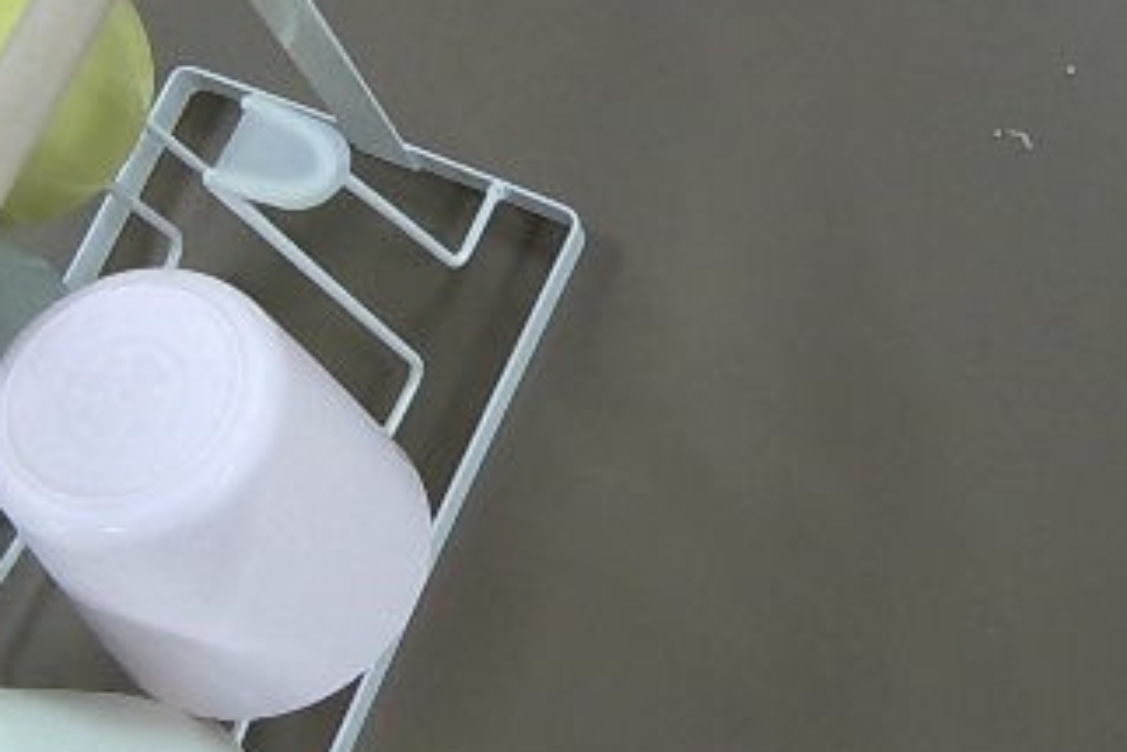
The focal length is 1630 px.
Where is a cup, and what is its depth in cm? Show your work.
Pixel: (201, 487)
Endpoints: (82, 615), (325, 372)
Size in pixels = √((325 - 82)² + (615 - 372)²) = 344 px
Physical size ≈ 6.3 cm
Distance = focal length · physical size / size in pixels = 1630 · 6.3 / 344 = 29.9 cm
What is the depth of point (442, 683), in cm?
42.9
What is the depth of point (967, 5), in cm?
47.7
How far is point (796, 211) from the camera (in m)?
0.462
